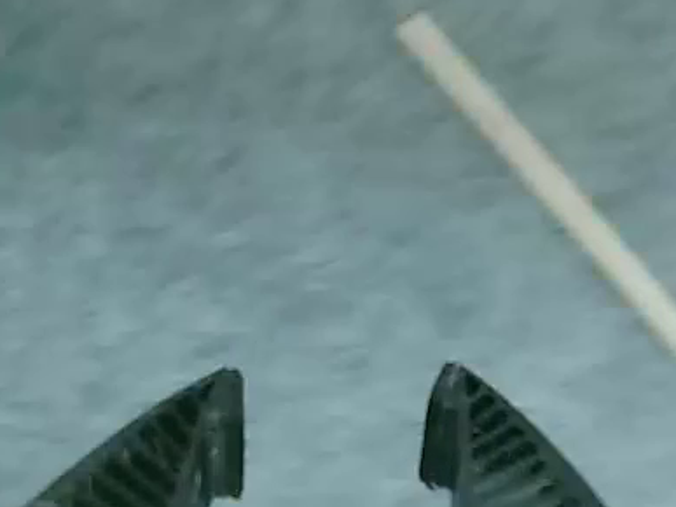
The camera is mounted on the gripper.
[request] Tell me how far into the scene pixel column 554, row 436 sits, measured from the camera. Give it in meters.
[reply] 0.253 m
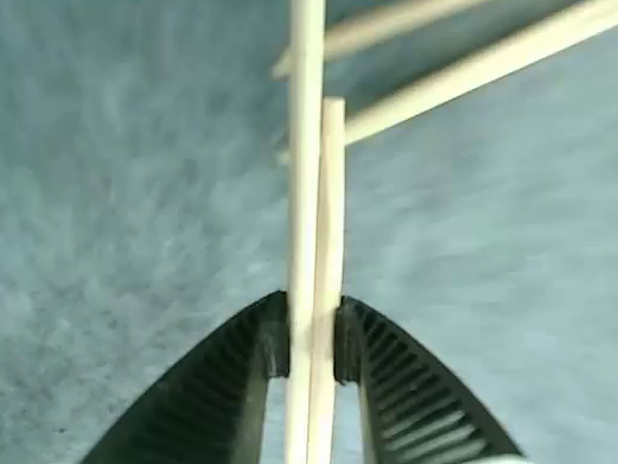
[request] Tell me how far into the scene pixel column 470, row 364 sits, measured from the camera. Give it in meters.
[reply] 0.204 m
